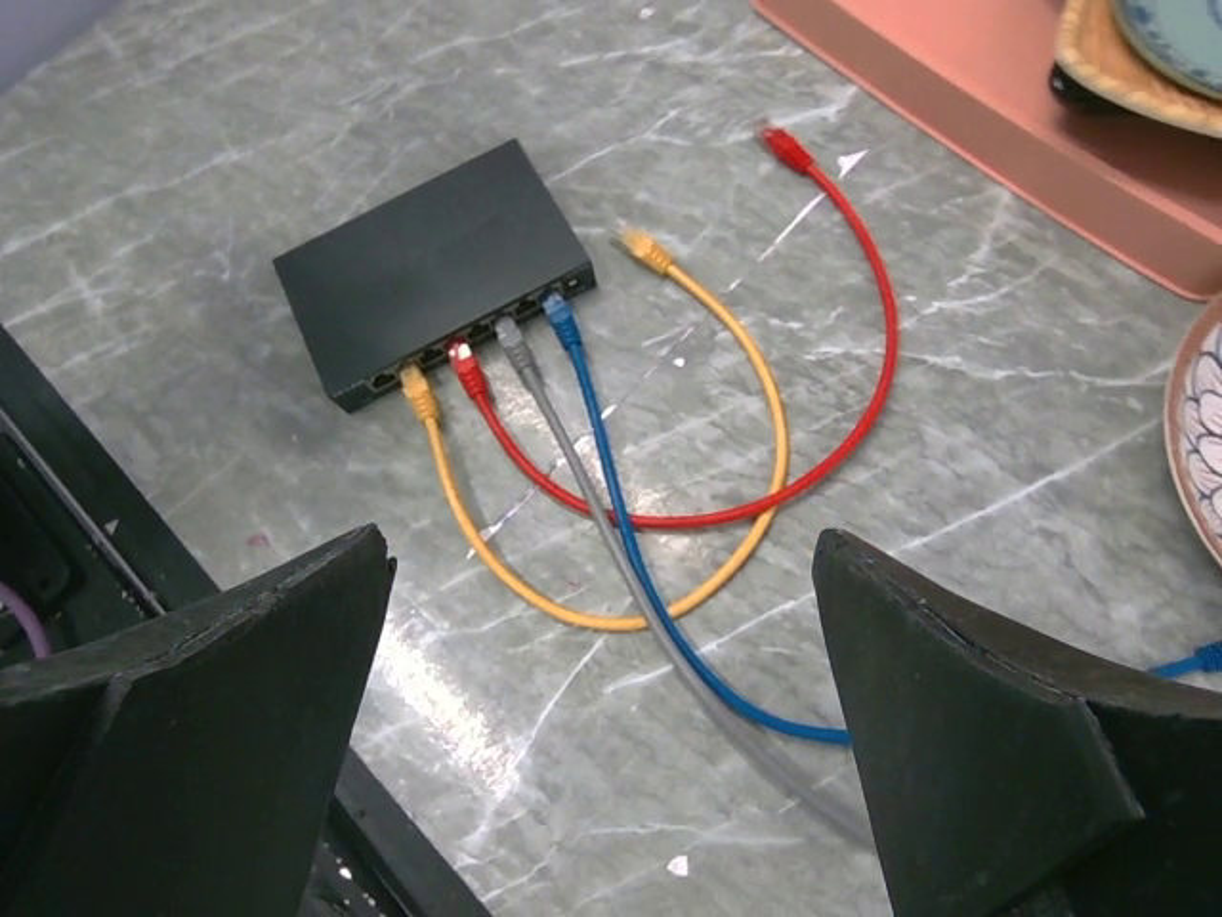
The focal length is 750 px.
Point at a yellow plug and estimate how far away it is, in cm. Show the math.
Location: (642, 247)
Edges: (620, 232), (671, 266)
Apparent size = √((671 - 620)² + (266 - 232)²) = 61 px
True size ≈ 3.6 cm
Distance = focal length × true size / apparent size = 750 × 3.6 / 61 = 44.3 cm
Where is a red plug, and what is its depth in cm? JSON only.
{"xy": [783, 144], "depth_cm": 43.6}
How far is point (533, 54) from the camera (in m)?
0.492
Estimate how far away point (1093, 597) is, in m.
0.347
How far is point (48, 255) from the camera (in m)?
0.482
